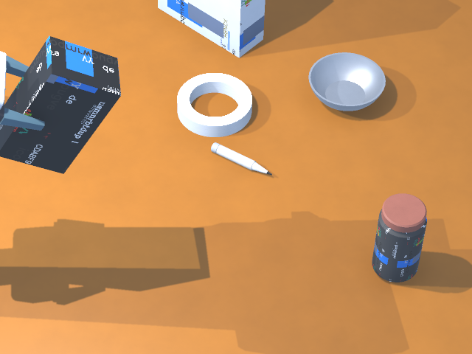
Q: What's the depth to the jar at (399,237)?
[A] 1.72 meters
[B] 0.68 meters
[C] 2.75 meters
[D] 1.08 meters
A: [A] 1.72 meters
Q: In this picture, how far from the camera is the surface at (231,82)?
[A] 2.02 meters
[B] 1.08 meters
A: [A] 2.02 meters
Q: Relative to the camera, is the bowl at (346,81) farther off than the box at (61,101)?
[A] No
[B] Yes
A: [B] Yes
